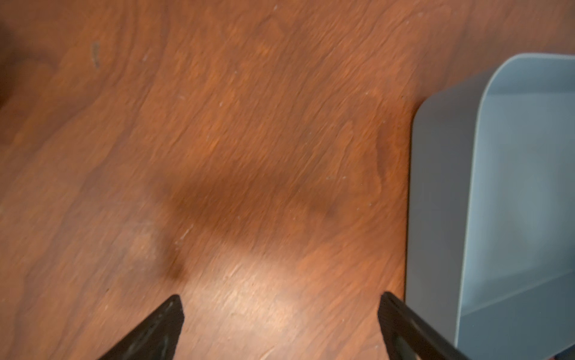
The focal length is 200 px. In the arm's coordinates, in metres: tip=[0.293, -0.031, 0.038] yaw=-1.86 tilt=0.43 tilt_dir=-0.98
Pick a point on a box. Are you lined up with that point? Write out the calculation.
Box: at (513, 187)
Going straight down, the gripper lands at: (271, 265)
Offset right in the image ≈ 0.203 m
Offset up in the image ≈ 0.036 m
Image right, in the arm's axes = (cos(yaw), sin(yaw)) = (cos(-1.86), sin(-1.86)) = (-0.285, -0.958)
Image up, in the arm's axes = (-sin(yaw), cos(yaw)) = (0.958, -0.285)
Move = offset right · image right + offset up · image up = 0.203 · (-0.285, -0.958) + 0.036 · (0.958, -0.285) = (-0.023, -0.205) m
Goal = tip + move = (0.293, -0.031) + (-0.023, -0.205) = (0.270, -0.236) m
Distance to move = √((-0.023)² + (-0.205)²) = 0.206 m
Lined up (within 0.02 m)? 0.206 ≥ 0.02, so no
